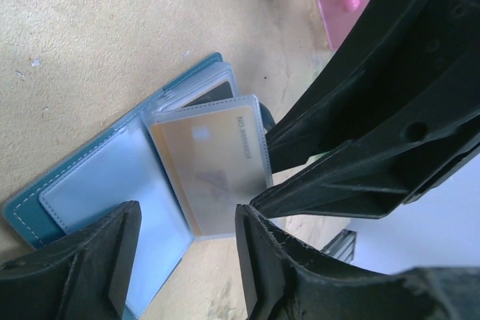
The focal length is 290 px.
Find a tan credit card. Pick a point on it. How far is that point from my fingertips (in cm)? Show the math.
Where the fingertips would meet: pixel (186, 208), depth: about 14.8 cm
Tan credit card: pixel (208, 143), depth: about 15.5 cm
Forward = object depth - fingertip depth = 15.5 - 14.8 = 0.7 cm
Right of the fingertips: about 1.1 cm
Down from the fingertips: about -3.4 cm
Straight-line distance = sqrt(forward^2 + right^2 + down^2) = sqrt(0.7^2 + 1.1^2 + (-3.4)^2) = 3.6 cm
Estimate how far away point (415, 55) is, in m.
0.133
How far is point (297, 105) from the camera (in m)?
0.155
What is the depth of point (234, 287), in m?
0.270
